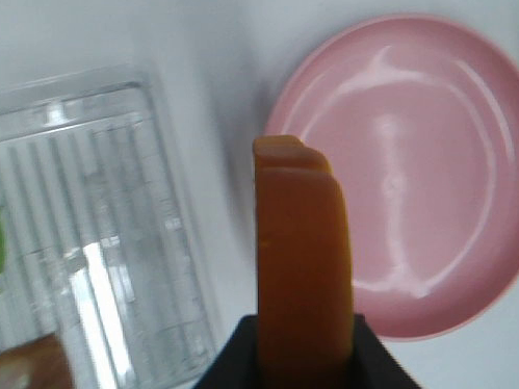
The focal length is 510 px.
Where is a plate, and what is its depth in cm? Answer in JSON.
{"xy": [426, 124], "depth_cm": 36.2}
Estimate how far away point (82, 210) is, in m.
0.312
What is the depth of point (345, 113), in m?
0.346
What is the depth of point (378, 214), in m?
0.356
